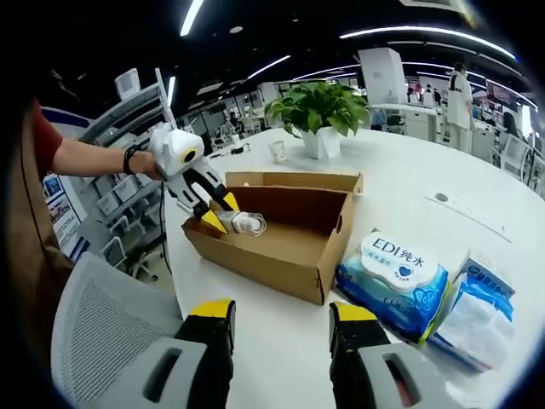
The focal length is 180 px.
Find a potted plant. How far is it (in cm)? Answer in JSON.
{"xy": [322, 111], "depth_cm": 51.6}
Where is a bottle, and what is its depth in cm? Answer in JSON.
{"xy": [237, 221], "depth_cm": 25.5}
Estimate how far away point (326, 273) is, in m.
0.201
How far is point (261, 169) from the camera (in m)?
0.726
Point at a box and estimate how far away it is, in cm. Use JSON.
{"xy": [305, 208], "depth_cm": 33.8}
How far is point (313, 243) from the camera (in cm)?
32.4
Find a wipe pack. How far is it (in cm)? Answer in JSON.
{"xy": [390, 277], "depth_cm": 16.4}
